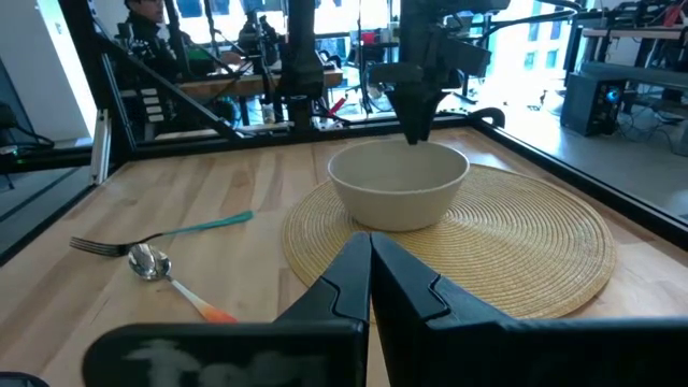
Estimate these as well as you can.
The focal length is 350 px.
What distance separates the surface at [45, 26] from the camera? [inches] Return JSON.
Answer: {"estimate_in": 130.1}
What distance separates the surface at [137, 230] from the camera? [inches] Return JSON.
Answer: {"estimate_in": 17.9}
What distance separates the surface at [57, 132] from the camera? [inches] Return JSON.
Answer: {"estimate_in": 144.0}
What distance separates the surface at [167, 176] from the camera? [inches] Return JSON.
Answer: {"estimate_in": 24.2}
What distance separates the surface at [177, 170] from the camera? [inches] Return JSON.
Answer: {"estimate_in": 25.2}
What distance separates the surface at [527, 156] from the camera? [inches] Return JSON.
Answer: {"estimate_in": 23.1}
